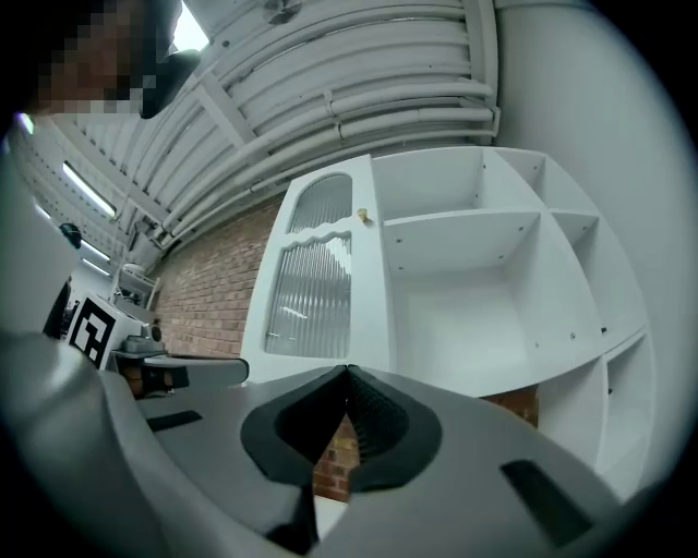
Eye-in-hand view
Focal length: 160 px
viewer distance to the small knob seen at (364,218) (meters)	0.325
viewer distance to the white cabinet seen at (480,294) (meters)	0.418
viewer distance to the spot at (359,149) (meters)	0.925
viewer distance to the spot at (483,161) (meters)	0.398
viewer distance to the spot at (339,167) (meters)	0.483
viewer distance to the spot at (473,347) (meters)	0.368
